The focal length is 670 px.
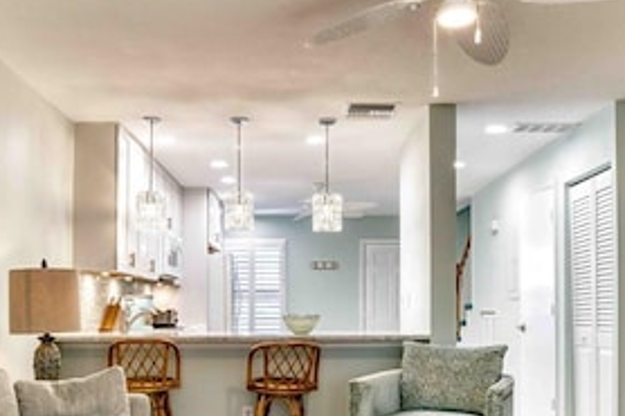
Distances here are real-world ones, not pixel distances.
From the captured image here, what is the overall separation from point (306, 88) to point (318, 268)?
19.7 feet

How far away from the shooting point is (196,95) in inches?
177

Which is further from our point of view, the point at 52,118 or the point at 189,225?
the point at 189,225

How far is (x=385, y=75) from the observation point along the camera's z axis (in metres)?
4.11

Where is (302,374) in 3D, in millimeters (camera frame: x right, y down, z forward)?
(-69, 1141, 4438)

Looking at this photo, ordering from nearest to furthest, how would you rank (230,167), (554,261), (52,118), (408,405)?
(408,405) < (52,118) < (554,261) < (230,167)

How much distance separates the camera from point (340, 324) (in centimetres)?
999

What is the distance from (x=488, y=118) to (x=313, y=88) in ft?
4.99

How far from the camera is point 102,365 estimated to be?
4514 mm

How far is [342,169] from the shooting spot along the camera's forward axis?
23.3ft

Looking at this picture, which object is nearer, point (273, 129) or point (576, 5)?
point (576, 5)

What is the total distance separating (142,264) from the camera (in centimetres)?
577

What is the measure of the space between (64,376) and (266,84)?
7.82ft

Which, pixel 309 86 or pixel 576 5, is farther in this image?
pixel 309 86

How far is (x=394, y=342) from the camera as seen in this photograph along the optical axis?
458cm

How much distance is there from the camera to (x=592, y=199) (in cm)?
520

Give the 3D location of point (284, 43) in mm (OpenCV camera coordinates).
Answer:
(-147, -841, 3602)

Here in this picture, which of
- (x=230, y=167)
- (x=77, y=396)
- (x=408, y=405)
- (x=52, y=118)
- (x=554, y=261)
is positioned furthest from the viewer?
(x=230, y=167)

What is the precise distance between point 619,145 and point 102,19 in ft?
11.3

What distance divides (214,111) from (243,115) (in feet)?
0.75

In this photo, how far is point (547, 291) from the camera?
589 cm

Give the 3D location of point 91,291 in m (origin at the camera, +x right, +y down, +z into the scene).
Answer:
(-1.70, 0.65, 5.06)

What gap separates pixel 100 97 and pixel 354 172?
10.7 ft
